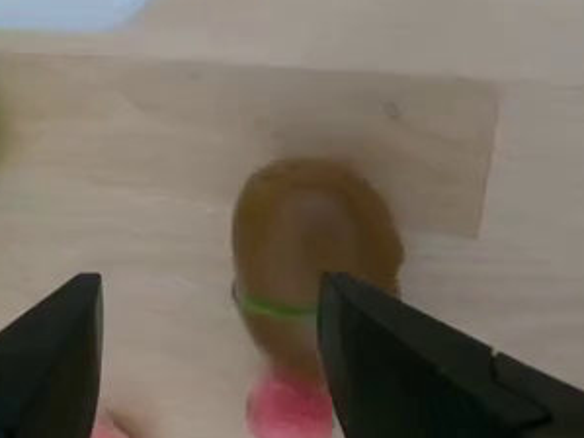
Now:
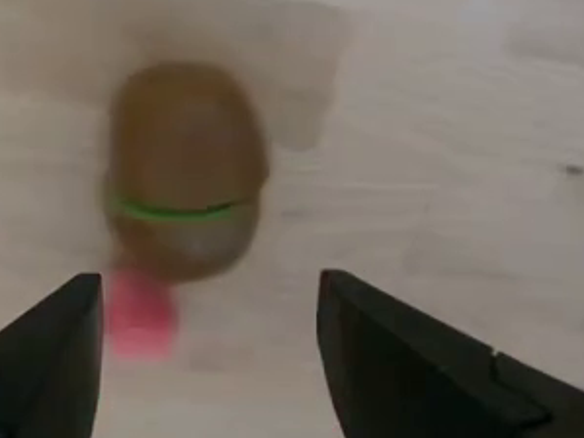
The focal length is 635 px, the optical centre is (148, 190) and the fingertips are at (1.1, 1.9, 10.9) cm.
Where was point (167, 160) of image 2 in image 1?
[281, 257]
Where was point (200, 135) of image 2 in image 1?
[317, 230]
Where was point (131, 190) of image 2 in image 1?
[255, 288]
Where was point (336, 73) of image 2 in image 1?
[493, 151]
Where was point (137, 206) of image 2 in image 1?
[261, 303]
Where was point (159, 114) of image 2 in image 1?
[273, 211]
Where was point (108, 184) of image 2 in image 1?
[237, 282]
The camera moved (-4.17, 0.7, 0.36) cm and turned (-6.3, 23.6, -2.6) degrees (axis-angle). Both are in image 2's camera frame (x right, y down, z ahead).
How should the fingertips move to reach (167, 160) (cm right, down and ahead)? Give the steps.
In image 1: (281, 257)
Lens distortion: small
Without the rotation = (281, 257) rotated by (6.3, -23.6, 2.6) degrees = (14, 186)
Parallax in x = 14 − 167 = -153 px
Pixels from centre = 14 − 148 = -134 px
Depth = (focal length × move right − pixels from centre × move ahead) / parallax = (635 × (-4.17) − (-134) × 0.36) / (-153) = (-2647.95 − (-48.24)) / (-153) = -2599.71 / (-153) = 17.0 cm
Right of the camera = (x − centre x) × depth / focal length = (167 − 148) × 17.0 / 635 = 0.5 cm
Down from the camera = (y − centre y) × depth / focal length = (160 − 190) × 17.0 / 635 = -0.8 cm
From the fingertips = (right, down, depth) − fingertips = (0.5, -0.8, 17.0) − (1.1, 1.9, 10.9) = (-0.6, -2.7, 6.1) cm
Between the fingers? no
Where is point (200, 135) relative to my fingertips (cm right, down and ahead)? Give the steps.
In image 1: (317, 230)
Lens distortion: small
Without the rotation = (317, 230) rotated by (6.3, -23.6, 2.6) degrees = (50, 161)
Parallax in x = 50 − 200 = -150 px
Pixels from centre = 50 − 148 = -98 px
Depth = (focal length × move right − pixels from centre × move ahead) / parallax = (635 × (-4.17) − (-98) × 0.36) / (-150) = (-2647.95 − (-35.28)) / (-150) = -2612.67 / (-150) = 17.4 cm
Right of the camera = (x − centre x) × depth / focal length = (200 − 148) × 17.4 / 635 = 1.4 cm
Down from the camera = (y − centre y) × depth / focal length = (135 − 190) × 17.4 / 635 = -1.5 cm
From the fingertips = (right, down, depth) − fingertips = (1.4, -1.5, 17.4) − (1.1, 1.9, 10.9) = (0.3, -3.4, 6.5) cm
Between the fingers? no
